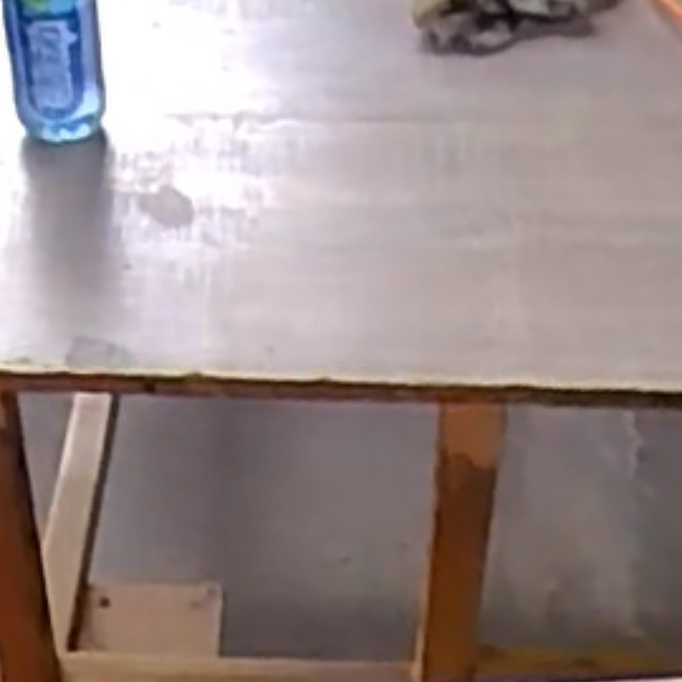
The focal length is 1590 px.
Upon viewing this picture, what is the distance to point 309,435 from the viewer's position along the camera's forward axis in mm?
1780

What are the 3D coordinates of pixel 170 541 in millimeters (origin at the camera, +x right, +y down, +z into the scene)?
(-208, 245, 1938)

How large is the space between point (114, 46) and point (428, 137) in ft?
0.86

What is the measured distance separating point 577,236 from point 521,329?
0.353ft

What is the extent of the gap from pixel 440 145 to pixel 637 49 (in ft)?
0.69

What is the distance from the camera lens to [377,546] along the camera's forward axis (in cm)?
186.2

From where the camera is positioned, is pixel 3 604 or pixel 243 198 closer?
pixel 243 198

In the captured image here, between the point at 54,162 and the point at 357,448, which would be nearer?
the point at 54,162

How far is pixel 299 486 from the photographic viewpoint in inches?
71.98

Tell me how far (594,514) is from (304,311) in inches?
36.07

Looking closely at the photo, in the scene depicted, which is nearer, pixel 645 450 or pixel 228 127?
pixel 228 127

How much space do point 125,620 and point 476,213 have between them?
1.962 feet

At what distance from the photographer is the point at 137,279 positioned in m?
1.02

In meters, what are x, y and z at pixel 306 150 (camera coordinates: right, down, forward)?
(-0.025, -0.138, 1.147)

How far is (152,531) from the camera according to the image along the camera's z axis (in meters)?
1.93

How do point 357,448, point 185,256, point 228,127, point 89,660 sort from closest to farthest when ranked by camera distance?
point 185,256, point 228,127, point 89,660, point 357,448

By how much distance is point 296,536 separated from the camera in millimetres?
1876

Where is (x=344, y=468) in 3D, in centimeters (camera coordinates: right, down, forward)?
(0.4, 14.4, 179.8)

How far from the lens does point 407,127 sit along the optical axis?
117.8cm

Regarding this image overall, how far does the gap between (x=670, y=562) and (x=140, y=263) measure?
39.71 inches

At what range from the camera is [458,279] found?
1.05 m

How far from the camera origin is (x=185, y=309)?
3.329 feet

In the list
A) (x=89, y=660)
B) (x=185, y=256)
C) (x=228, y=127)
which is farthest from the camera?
(x=89, y=660)
